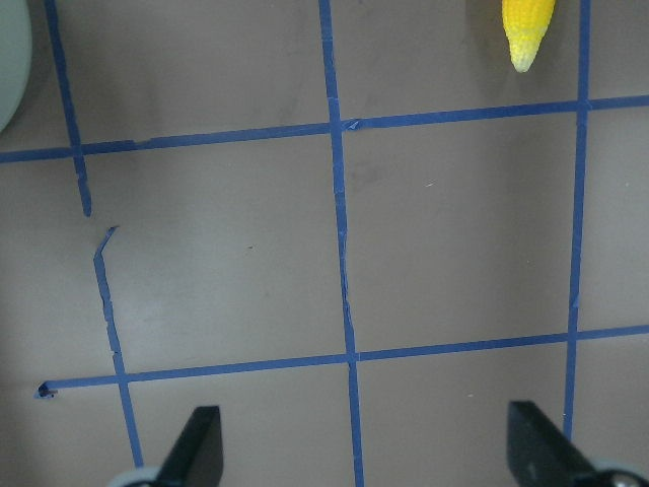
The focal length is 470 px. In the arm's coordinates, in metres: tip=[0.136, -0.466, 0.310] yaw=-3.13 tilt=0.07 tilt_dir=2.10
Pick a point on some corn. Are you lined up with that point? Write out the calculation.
Corn: at (525, 17)
Going straight down, the gripper lands at: (329, 250)
Offset right in the image ≈ 0.167 m
Offset up in the image ≈ 0.203 m
Image right, in the arm's axes = (cos(yaw), sin(yaw)) = (cos(-3.13), sin(-3.13)) = (-1.000, -0.012)
Image up, in the arm's axes = (-sin(yaw), cos(yaw)) = (0.012, -1.000)
Move = offset right × image right + offset up × image up = 0.167 × (-1.000, -0.012) + 0.203 × (0.012, -1.000) = (-0.165, -0.205) m
Target = tip + move = (0.136, -0.466) + (-0.165, -0.205) = (-0.029, -0.671) m
Length of the move = √((-0.165)² + (-0.205)²) = 0.263 m
Lined up (within 0.02 m)? 0.263 ≥ 0.02, so no
